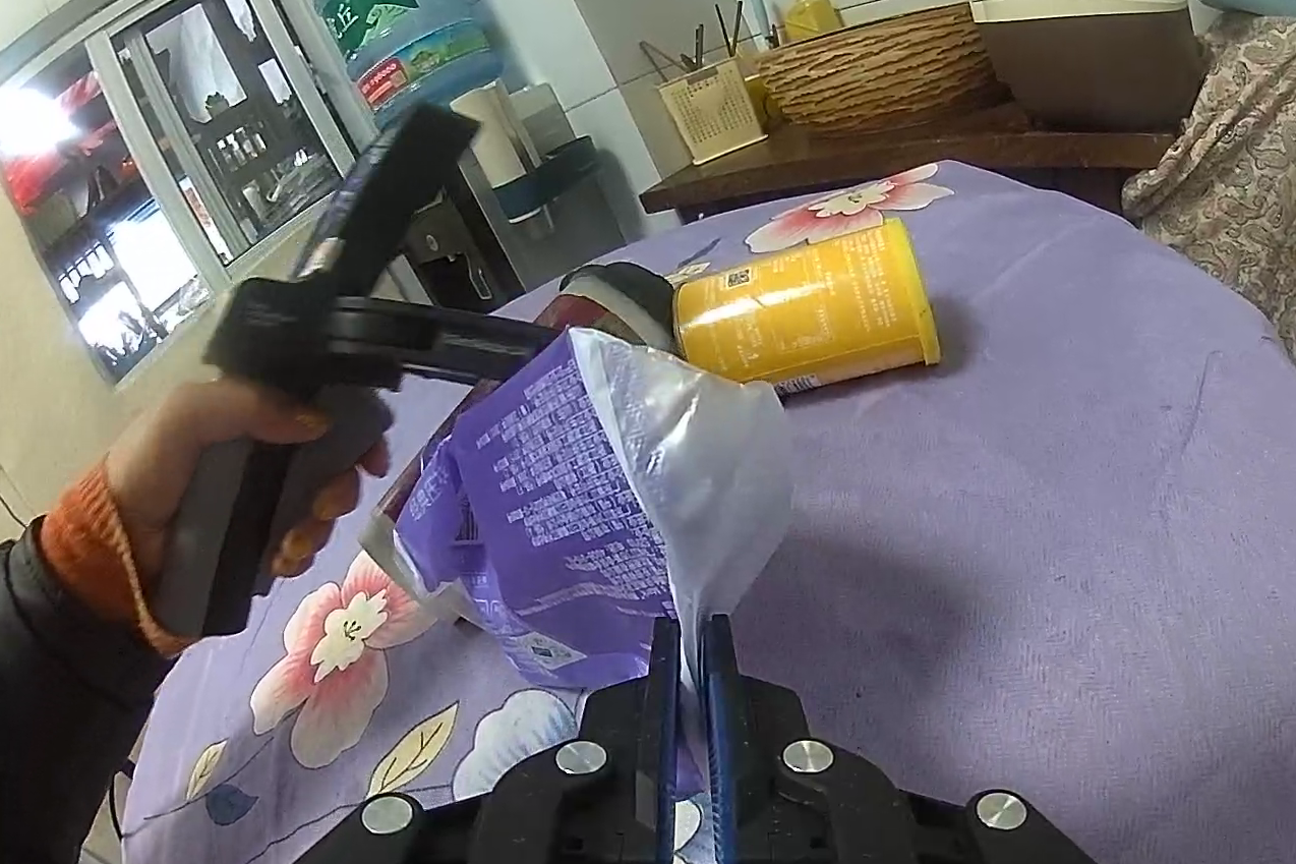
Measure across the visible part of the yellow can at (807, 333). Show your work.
Actual span ≈ 6.1 cm
Opposite edges: (783, 253), (823, 383)
Span in the image = √((823 - 783)² + (383 - 253)²) = 136 px
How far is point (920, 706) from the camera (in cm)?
16.1
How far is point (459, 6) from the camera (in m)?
0.82
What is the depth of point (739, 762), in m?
0.08
